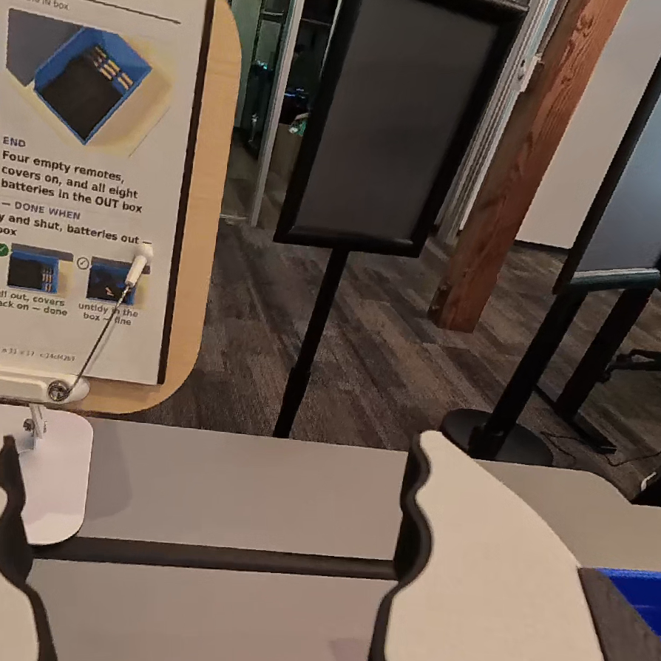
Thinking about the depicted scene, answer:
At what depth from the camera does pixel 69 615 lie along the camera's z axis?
322 mm

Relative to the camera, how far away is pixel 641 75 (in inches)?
197.90

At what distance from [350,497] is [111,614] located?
251 millimetres

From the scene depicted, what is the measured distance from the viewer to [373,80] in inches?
31.86

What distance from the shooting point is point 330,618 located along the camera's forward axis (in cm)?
39.2

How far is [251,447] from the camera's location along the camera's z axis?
55.1cm

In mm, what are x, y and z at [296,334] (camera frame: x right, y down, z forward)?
(-182, 53, 2663)

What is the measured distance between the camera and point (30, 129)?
1.015ft

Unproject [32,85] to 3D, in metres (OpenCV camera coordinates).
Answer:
(-0.153, -0.119, 0.308)

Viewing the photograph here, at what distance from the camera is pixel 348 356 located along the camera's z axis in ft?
8.516

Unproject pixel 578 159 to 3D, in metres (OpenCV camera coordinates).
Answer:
(1.678, -1.110, 5.124)

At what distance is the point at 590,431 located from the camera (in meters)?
2.466

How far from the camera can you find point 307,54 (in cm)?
392.0
